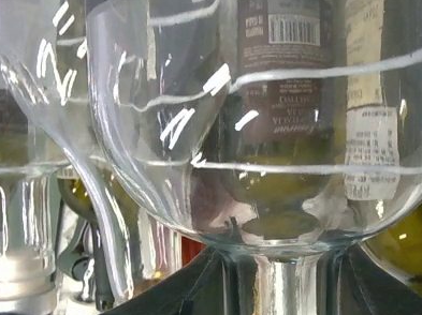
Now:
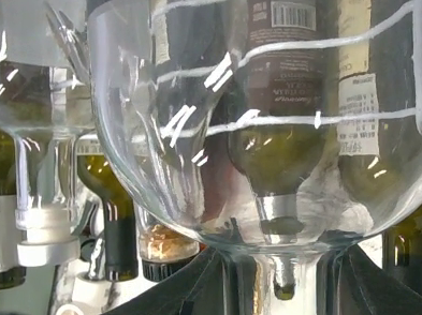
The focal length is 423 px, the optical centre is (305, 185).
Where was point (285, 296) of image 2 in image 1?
moved
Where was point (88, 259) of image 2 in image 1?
[81, 279]
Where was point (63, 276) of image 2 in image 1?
[59, 292]
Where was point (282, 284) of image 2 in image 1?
moved
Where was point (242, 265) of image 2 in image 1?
on the gripper
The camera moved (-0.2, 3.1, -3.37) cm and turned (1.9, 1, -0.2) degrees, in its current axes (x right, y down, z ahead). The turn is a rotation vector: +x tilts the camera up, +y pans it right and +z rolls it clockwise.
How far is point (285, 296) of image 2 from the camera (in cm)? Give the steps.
Same point in image 1: it moved, so can't triangulate
Depth ~ 10.4 cm
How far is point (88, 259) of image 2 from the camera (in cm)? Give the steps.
Same point in image 1: (81, 279)
Lens distortion: small
Corrected for the turn = (81, 279) rotated by (-1.9, -1, 0.2) degrees = (69, 294)
Disparity in y = 294 - 259 = 35 px
Pixels from centre = 294 - 185 = 109 px
Depth = (focal length * move down - pixels from centre * move ahead) / disparity = (423 * 3.1 - 109 * (-3.37)) / 35 = (1311.3 - (-367.33)) / 35 = 1678.63 / 35 = 48.0 cm
